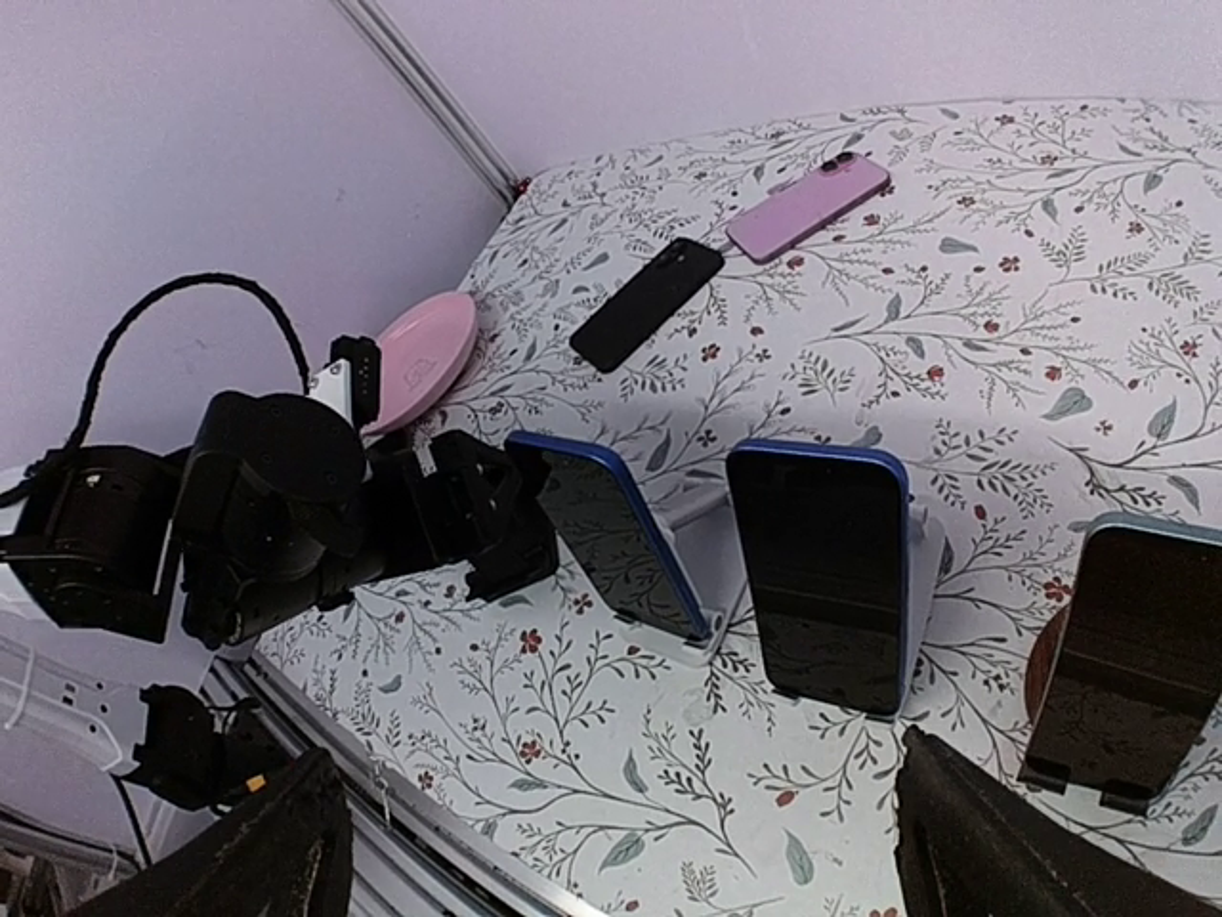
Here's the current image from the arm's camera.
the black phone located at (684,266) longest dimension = 14.6 cm.
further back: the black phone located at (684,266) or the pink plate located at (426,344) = The pink plate.
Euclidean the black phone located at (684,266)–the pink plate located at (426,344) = 32.0 cm.
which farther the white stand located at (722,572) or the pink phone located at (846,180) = The pink phone.
